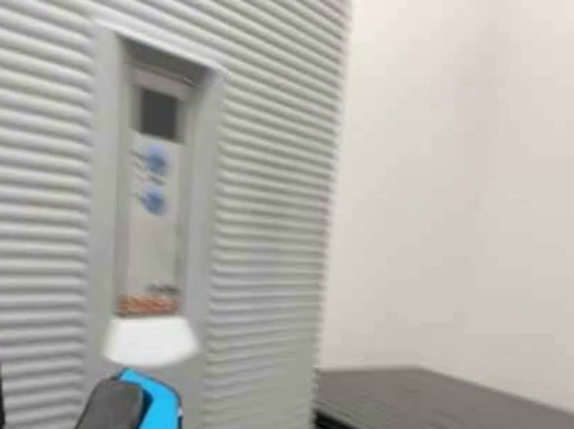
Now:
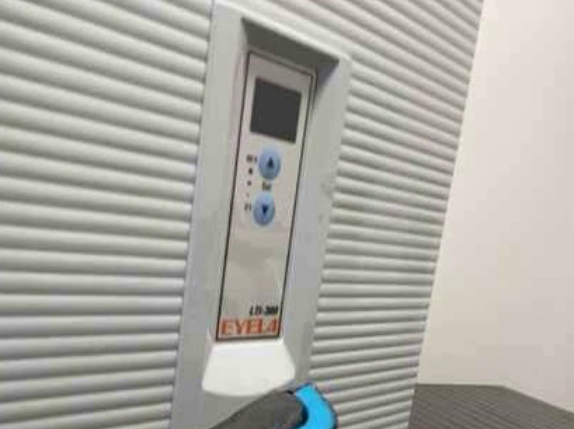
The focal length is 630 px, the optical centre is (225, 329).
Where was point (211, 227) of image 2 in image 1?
[106, 216]
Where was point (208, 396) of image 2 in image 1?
[116, 367]
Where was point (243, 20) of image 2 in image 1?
[120, 37]
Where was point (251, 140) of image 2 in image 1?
[140, 141]
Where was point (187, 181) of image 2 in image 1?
[81, 177]
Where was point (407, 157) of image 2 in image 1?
[288, 154]
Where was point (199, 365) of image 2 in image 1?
[105, 339]
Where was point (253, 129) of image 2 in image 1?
[140, 131]
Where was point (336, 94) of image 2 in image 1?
[215, 100]
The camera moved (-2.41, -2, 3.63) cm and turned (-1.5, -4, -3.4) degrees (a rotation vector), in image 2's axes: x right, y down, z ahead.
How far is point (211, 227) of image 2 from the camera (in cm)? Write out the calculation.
Match in image 1: (106, 216)
Lens distortion: small
Corrected for the turn = (106, 216) rotated by (1.5, 4, 3.4) degrees = (158, 195)
Disparity in x = 158 − 211 = -53 px
Pixels from centre = 158 − 225 = -67 px
Depth = (focal length × move right − pixels from centre × move ahead) ÷ disparity = (630 × (-2.41) − (-67) × 3.63) ÷ (-53) = (-1518.3 − (-243.21)) ÷ (-53) = -1275.09 ÷ (-53) = 24.1 cm
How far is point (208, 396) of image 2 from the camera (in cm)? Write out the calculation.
Match in image 1: (116, 367)
Lens distortion: small
Corrected for the turn = (116, 367) rotated by (1.5, 4, 3.4) degrees = (159, 345)
Disparity in y = 345 − 396 = -51 px
Pixels from centre = 345 − 329 = 16 px
Depth = (focal length × move down − pixels from centre × move ahead) ÷ disparity = (630 × (-2) − 16 × 3.63) ÷ (-51) = (-1260 − 58.08) ÷ (-51) = -1318.08 ÷ (-51) = 25.8 cm
